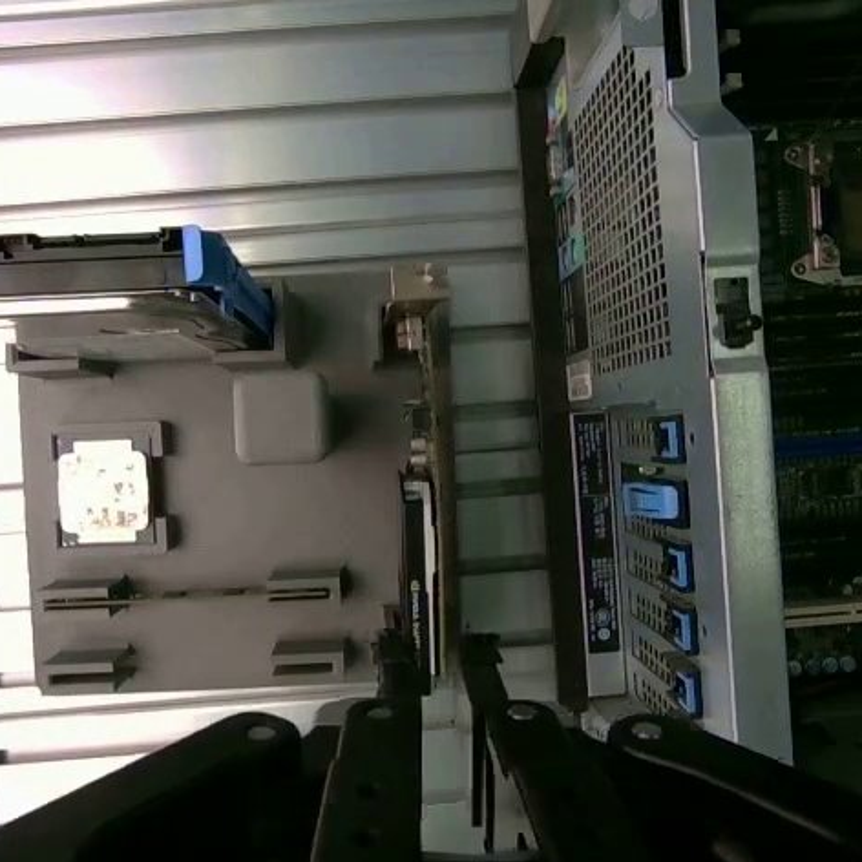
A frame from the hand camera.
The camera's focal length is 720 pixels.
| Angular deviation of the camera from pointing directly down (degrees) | 3 |
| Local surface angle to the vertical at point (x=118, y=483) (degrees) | 89 |
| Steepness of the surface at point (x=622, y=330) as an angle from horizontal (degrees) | 89 |
